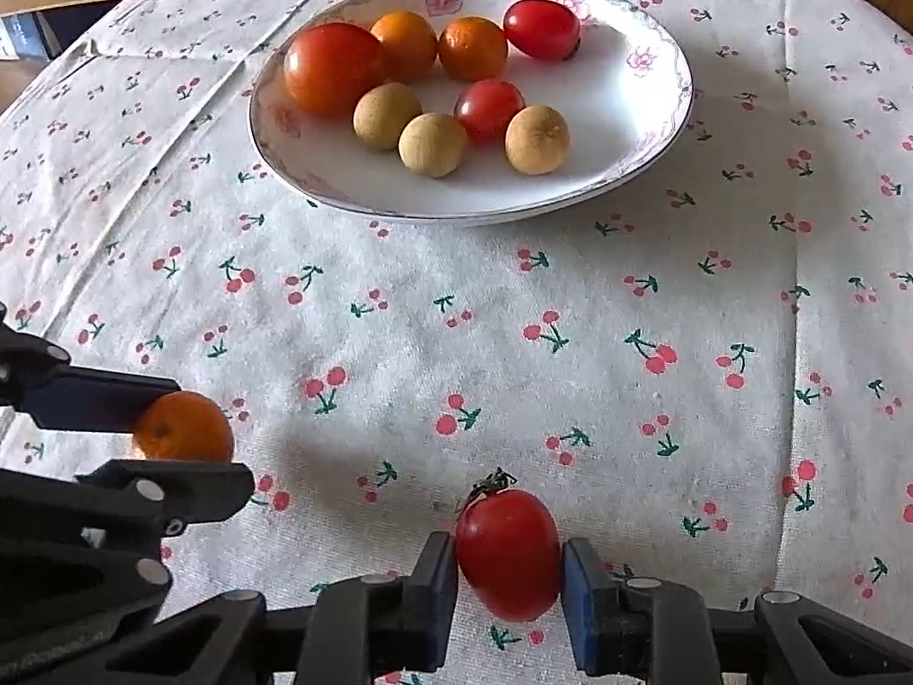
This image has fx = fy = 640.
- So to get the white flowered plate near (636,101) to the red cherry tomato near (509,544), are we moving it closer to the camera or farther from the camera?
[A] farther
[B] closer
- B
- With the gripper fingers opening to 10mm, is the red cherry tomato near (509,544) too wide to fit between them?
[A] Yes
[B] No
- A
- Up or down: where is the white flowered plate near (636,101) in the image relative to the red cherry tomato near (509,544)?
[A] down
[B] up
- B
